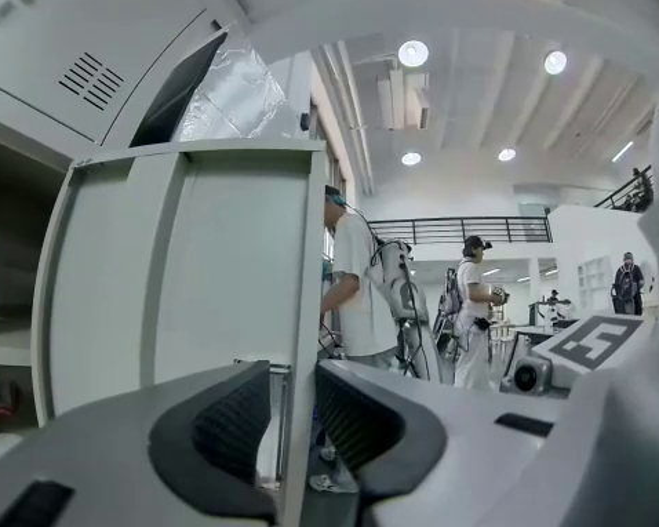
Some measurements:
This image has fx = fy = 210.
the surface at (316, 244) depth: 13 centimetres
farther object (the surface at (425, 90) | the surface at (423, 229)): the surface at (423, 229)
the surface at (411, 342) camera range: 84 centimetres
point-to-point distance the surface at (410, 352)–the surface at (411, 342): 4 centimetres
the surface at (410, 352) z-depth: 83 centimetres
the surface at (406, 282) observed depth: 88 centimetres
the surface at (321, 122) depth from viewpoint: 385 centimetres
